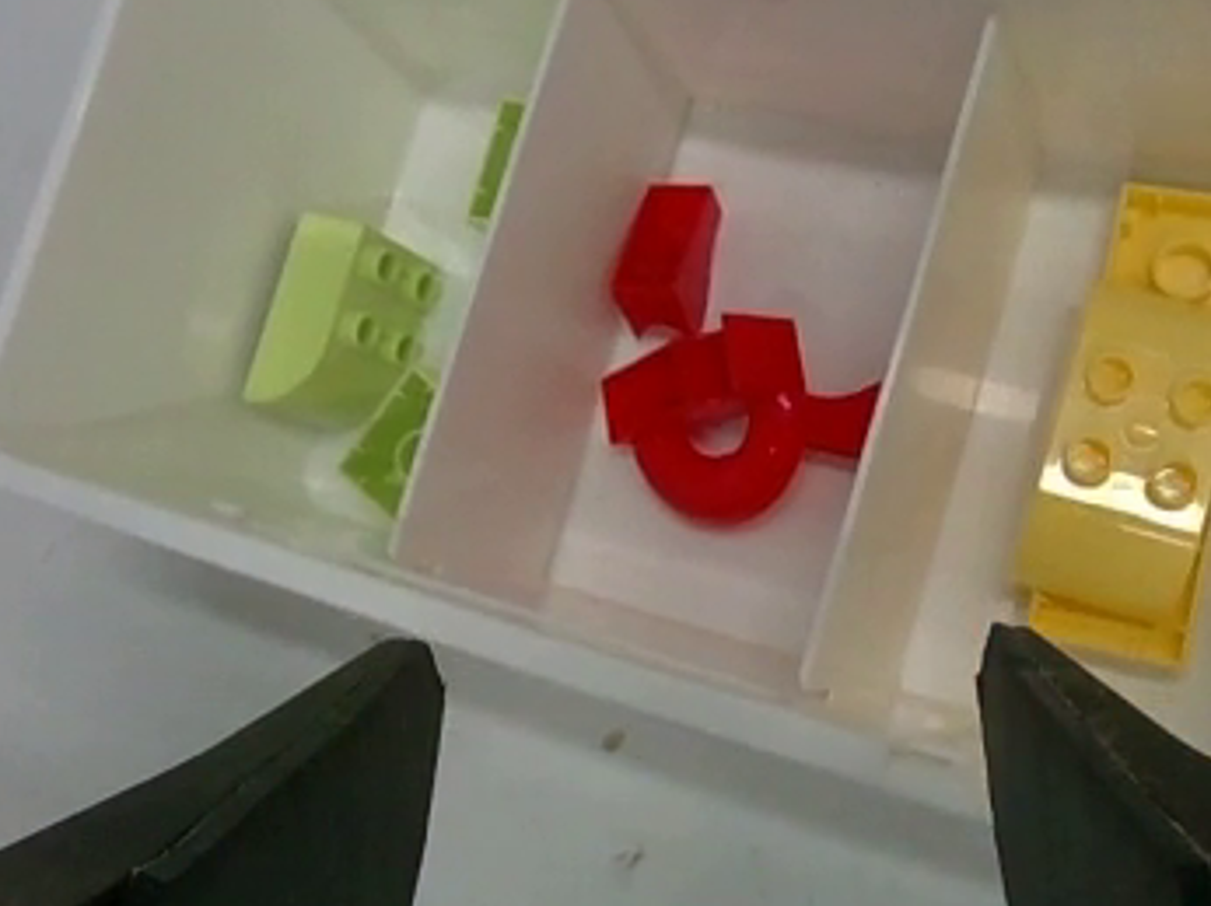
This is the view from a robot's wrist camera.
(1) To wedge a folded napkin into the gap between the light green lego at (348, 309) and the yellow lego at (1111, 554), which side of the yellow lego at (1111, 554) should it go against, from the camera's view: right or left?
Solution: left
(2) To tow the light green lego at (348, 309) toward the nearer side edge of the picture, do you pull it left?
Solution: yes
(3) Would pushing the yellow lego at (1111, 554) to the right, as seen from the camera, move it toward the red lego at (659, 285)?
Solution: no
